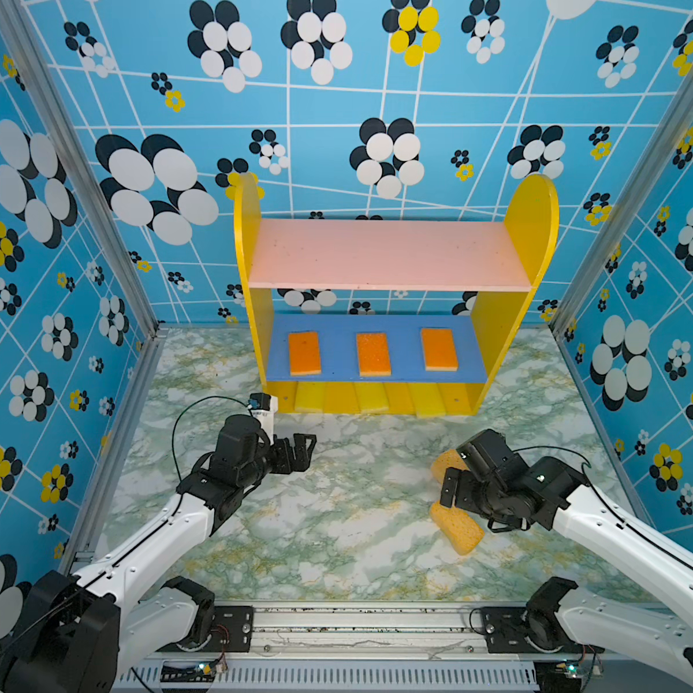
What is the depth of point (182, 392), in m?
1.088
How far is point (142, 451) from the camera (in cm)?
98.6
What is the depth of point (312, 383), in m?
1.060
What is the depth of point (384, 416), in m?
1.037
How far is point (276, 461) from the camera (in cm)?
75.5
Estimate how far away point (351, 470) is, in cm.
95.3
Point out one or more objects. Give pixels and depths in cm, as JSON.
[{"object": "yellow sponge", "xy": [310, 397], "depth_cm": 104.6}]
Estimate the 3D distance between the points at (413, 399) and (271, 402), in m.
0.411
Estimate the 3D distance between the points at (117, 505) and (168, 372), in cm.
35.7
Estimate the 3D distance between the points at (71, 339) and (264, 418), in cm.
47.6
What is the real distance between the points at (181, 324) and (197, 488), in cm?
75.8
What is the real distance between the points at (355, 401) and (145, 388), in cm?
55.2
